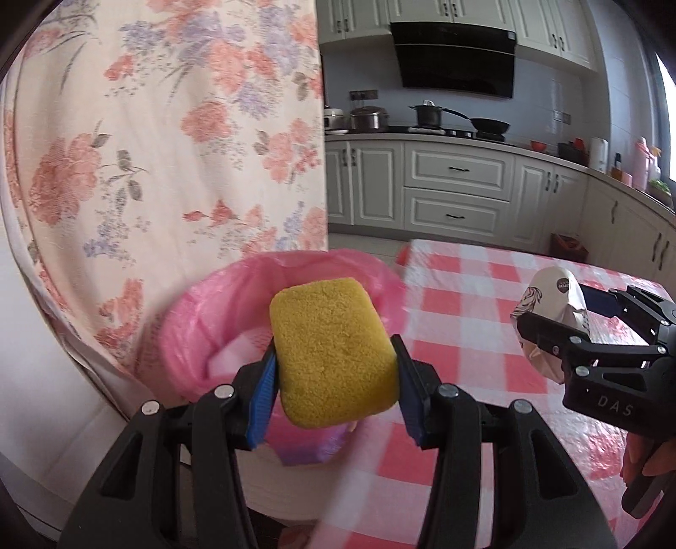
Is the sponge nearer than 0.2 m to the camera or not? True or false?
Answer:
true
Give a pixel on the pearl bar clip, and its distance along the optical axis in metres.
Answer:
This photo doesn't show any pearl bar clip.
